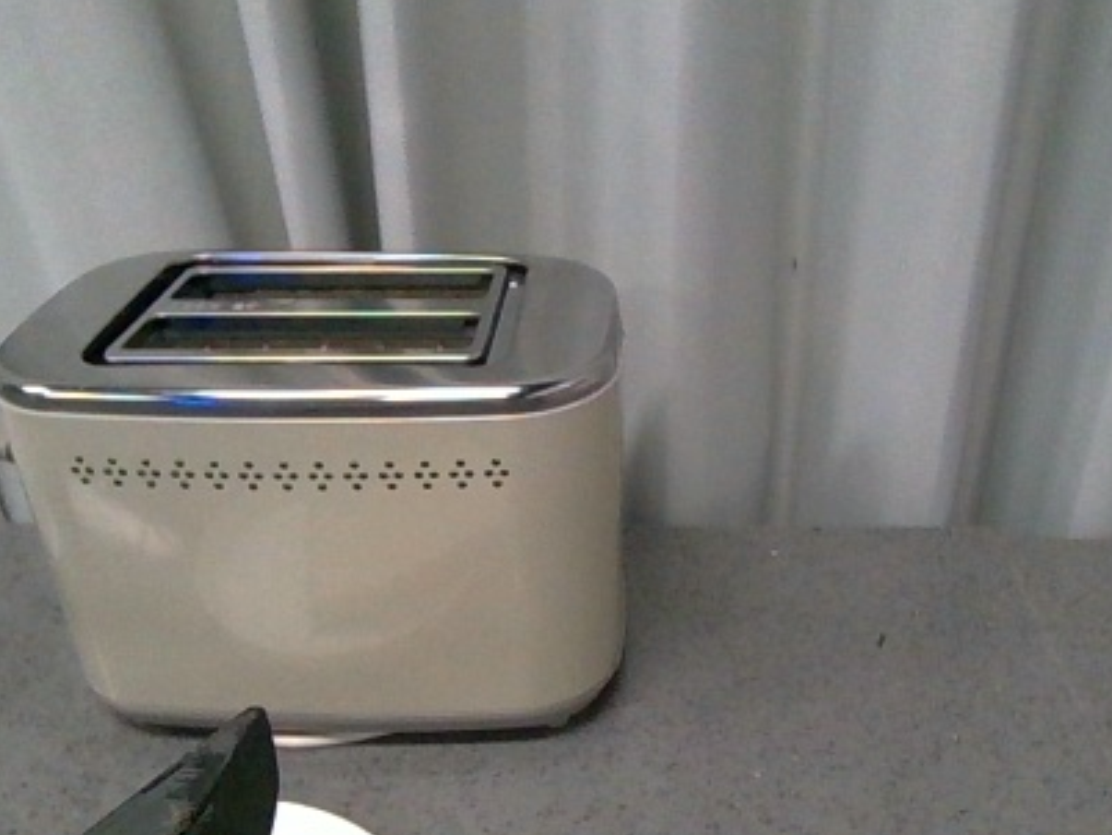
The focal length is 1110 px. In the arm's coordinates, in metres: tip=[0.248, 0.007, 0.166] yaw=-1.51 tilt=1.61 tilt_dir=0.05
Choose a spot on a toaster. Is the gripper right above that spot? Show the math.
Toaster: at (322, 476)
Where the gripper would land: below the image
Error right in the image ≈ -0.121 m
Error up in the image ≈ 0.294 m
Image right, in the arm's axes = (cos(yaw), sin(yaw)) = (cos(-1.51), sin(-1.51)) = (0.061, -0.998)
Image up, in the arm's axes = (-sin(yaw), cos(yaw)) = (0.998, 0.061)
Move = error right × image right + error up × image up = -0.121 × (0.061, -0.998) + 0.294 × (0.998, 0.061) = (0.286, 0.139) m
Target = tip + move = (0.248, 0.007) + (0.286, 0.139) = (0.534, 0.146) m
Length of the move = √(0.286² + 0.139²) = 0.318 m
Lined up (within 0.02 m)? 0.318 ≥ 0.02, so no
